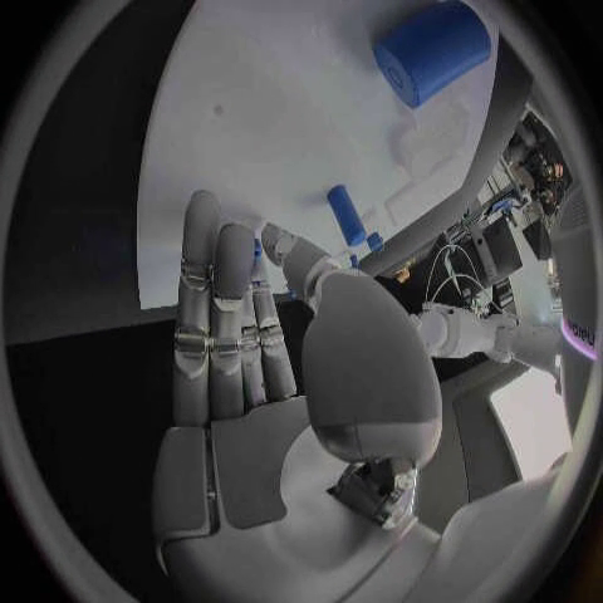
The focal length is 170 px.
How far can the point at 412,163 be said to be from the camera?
0.420 ft

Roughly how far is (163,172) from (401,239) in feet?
1.543

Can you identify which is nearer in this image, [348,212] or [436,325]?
[348,212]

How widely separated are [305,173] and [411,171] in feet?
0.426

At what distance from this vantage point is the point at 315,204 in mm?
142

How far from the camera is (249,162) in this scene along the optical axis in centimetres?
8.4

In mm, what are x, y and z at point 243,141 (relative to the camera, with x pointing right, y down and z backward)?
(-28, -67, -71)

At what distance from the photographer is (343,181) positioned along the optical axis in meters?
0.127

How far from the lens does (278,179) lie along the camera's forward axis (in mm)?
103

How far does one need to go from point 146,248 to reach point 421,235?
0.609 m

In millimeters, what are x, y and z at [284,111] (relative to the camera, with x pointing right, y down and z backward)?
(-6, -77, -65)

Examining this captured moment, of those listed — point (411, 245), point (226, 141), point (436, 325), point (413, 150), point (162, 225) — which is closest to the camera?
point (226, 141)

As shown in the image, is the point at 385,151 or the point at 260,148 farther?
the point at 385,151

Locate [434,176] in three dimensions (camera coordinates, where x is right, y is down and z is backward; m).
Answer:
(0.177, -0.129, -0.151)

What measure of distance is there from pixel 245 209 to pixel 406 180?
179 mm

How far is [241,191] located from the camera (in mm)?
99

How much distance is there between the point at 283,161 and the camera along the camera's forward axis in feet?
0.304

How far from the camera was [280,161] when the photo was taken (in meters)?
0.092

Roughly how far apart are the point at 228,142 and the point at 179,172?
30 mm

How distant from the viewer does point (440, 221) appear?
36.9 cm

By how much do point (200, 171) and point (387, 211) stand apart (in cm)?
22.7

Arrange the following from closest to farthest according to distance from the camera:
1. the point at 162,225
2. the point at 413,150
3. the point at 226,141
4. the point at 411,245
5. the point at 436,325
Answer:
the point at 226,141 → the point at 162,225 → the point at 413,150 → the point at 436,325 → the point at 411,245

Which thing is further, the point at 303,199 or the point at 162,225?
the point at 303,199
